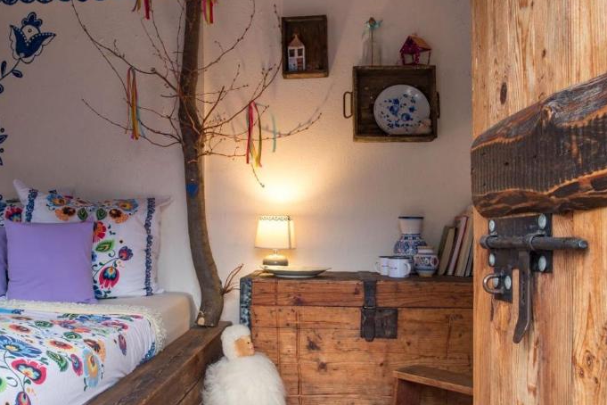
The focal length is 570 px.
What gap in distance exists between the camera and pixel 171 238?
315 centimetres

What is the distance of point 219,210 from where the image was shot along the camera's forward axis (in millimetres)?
3179

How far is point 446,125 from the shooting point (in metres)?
3.16

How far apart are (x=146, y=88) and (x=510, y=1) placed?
2.47 metres

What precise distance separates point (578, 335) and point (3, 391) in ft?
4.12

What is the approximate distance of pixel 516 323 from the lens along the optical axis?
39.3 inches

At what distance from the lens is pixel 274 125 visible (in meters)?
3.18

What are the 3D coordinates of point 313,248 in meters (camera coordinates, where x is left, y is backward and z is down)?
(-0.05, -3.17, 0.26)

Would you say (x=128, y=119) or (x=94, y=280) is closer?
(x=94, y=280)

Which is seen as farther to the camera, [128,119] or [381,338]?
[128,119]

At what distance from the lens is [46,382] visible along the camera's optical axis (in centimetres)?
150

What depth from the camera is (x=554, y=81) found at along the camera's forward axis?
35.7 inches

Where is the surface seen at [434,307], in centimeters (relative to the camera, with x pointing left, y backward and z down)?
(-61, -269, 49)

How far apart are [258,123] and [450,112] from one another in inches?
41.1

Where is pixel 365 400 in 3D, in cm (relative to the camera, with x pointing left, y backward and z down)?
(-29, -270, 95)

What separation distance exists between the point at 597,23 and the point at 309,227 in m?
2.44

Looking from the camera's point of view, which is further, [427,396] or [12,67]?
[12,67]

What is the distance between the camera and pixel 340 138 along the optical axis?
3.17 m

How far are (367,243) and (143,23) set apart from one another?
177 cm

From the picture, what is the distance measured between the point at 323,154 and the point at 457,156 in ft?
2.39

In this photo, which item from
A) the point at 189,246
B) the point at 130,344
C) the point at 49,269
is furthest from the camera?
the point at 189,246

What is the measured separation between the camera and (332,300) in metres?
2.72

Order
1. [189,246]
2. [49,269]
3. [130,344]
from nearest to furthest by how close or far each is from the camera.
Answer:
[130,344], [49,269], [189,246]
